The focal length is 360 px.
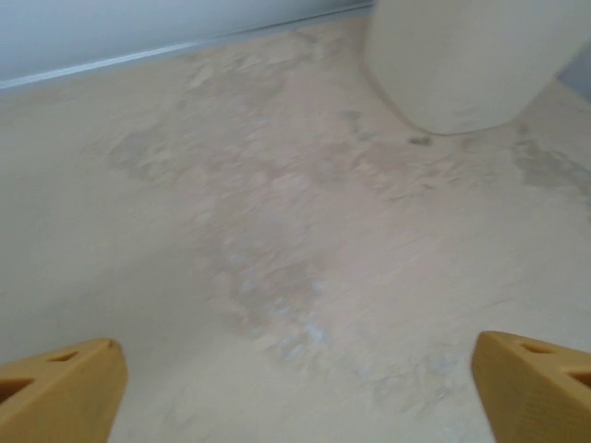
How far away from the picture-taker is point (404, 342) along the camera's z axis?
307 mm

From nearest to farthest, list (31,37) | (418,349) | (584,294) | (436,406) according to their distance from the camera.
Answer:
(436,406), (418,349), (584,294), (31,37)

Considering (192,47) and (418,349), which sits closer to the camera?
(418,349)

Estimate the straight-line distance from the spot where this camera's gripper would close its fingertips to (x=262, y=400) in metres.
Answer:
0.204

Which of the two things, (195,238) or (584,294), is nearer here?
(195,238)

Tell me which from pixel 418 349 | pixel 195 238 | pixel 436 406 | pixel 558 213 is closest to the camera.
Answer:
pixel 436 406

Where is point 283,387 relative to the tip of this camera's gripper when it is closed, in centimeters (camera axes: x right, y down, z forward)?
(-0.8, 9.5, 18.2)

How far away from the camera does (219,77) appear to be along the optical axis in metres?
0.465

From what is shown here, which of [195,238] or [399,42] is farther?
[399,42]

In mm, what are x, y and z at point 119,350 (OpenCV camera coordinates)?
(-46, 35, 95)

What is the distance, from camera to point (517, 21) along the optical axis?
0.321 meters

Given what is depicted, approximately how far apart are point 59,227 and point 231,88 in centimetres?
25.7

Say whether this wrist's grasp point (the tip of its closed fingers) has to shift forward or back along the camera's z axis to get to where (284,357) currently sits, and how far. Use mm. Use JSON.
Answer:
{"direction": "forward", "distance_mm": 194}

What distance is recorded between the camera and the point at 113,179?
1.176ft

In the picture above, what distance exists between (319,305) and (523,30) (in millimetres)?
313

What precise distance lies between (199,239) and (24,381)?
26.7cm

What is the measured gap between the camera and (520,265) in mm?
366

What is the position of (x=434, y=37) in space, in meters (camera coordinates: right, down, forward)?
(0.145, -0.185, 0.362)

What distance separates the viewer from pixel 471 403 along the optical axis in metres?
0.287

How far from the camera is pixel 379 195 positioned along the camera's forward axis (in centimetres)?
39.3

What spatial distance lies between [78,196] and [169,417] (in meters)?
0.220

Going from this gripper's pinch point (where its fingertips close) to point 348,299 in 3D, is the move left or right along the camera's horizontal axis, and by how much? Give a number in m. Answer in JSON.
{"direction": "right", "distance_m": 0.050}

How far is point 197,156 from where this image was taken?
389mm

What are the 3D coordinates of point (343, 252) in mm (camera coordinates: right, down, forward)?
(50, 32, 348)

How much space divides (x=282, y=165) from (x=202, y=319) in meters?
0.185

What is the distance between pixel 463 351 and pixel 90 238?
1.126ft

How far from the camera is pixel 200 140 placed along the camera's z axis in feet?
1.318
